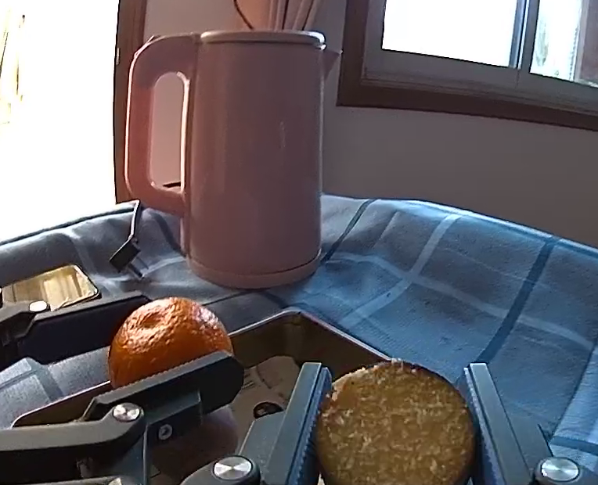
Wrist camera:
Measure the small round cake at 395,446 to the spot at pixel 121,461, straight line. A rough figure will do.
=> 7 cm
